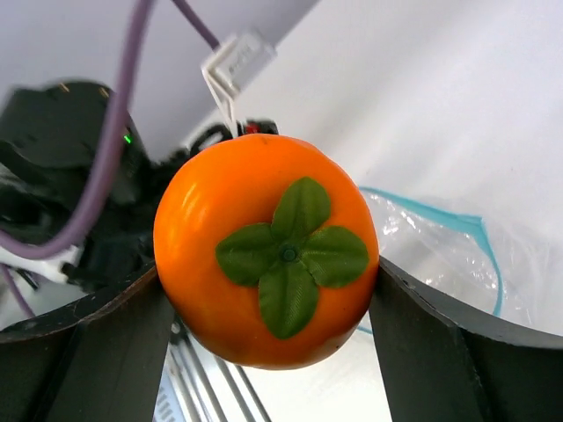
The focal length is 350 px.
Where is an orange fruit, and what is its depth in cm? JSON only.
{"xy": [270, 289], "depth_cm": 10.7}
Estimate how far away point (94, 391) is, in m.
0.075
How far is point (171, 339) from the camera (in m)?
0.475
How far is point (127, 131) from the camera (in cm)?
18.8
